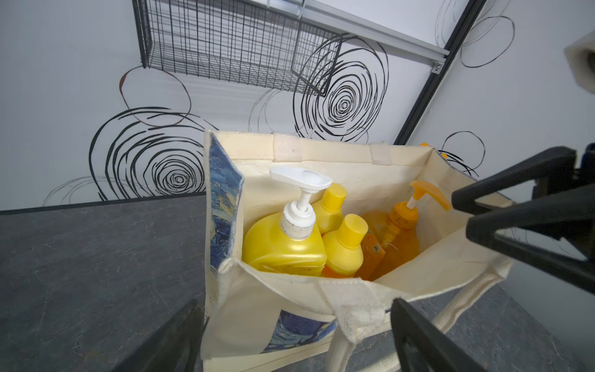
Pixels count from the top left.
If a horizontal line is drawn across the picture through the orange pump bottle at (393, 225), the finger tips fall below it.
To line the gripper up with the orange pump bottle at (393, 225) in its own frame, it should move 15 centimeters right and 10 centimeters down.
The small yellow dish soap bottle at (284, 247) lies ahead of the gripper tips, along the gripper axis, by 10 centimeters.
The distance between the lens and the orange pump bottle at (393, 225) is 31 centimeters.
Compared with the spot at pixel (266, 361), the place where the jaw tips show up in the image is higher.
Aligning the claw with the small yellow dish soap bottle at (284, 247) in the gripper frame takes 1 centimeter left and 6 centimeters down.
